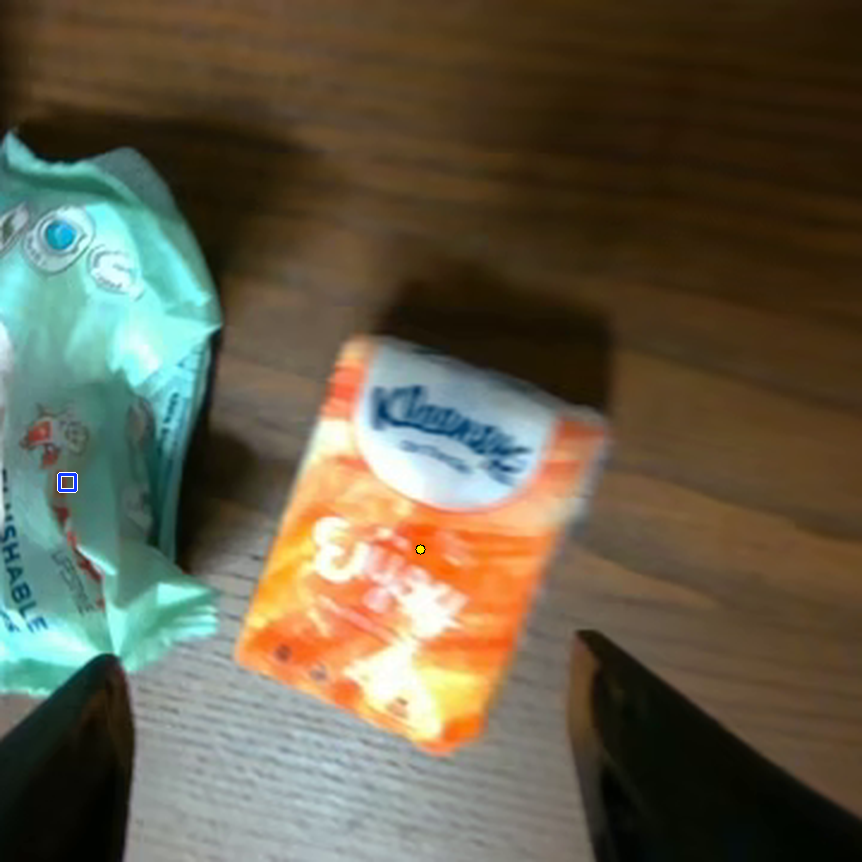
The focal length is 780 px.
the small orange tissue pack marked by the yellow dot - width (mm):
49
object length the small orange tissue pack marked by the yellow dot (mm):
72
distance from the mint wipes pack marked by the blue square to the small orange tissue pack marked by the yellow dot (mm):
70
